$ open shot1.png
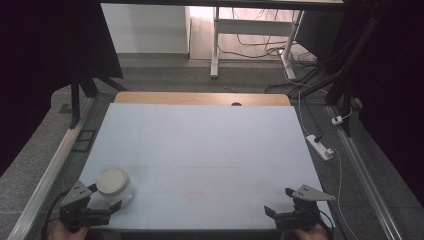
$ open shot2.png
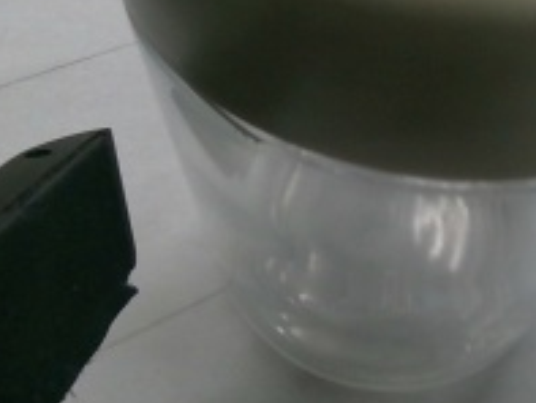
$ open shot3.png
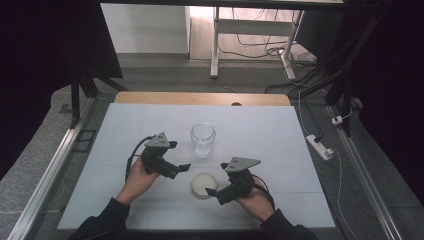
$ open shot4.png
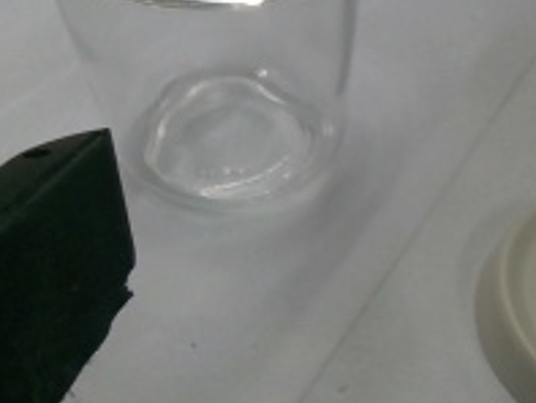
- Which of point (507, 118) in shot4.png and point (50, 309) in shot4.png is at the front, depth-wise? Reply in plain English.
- Comparing point (507, 118) in shot4.png and point (50, 309) in shot4.png, the smaller distance from the camera belongs to point (50, 309) in shot4.png.
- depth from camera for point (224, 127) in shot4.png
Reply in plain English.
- Judging by eye, point (224, 127) in shot4.png is 23.3 centimetres from the camera.
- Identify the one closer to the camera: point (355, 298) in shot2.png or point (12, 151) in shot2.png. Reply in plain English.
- Of point (355, 298) in shot2.png and point (12, 151) in shot2.png, the lower depth value goes to point (355, 298) in shot2.png.
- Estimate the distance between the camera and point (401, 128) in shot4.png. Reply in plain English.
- Judging by eye, point (401, 128) in shot4.png is 23.7 centimetres from the camera.
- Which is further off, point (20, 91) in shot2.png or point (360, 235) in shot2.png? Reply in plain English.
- Of point (20, 91) in shot2.png and point (360, 235) in shot2.png, the one with the larger depth is point (20, 91) in shot2.png.
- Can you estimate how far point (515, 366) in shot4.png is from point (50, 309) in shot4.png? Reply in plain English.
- Point (50, 309) in shot4.png and point (515, 366) in shot4.png sit about 13.7 centimetres from each other.
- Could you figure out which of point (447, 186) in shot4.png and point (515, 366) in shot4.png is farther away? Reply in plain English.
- Between point (447, 186) in shot4.png and point (515, 366) in shot4.png, the object deeper in the scene is point (447, 186) in shot4.png.
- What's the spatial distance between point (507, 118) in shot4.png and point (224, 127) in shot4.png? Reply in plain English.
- The Euclidean distance from point (507, 118) in shot4.png to point (224, 127) in shot4.png measures 11.8 centimetres.
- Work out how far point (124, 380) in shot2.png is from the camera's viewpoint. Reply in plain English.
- Point (124, 380) in shot2.png is at a depth of 14.2 centimetres.
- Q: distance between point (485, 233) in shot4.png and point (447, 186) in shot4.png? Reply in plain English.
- The vector from point (485, 233) in shot4.png to point (447, 186) in shot4.png has a length of 2.4 centimetres.
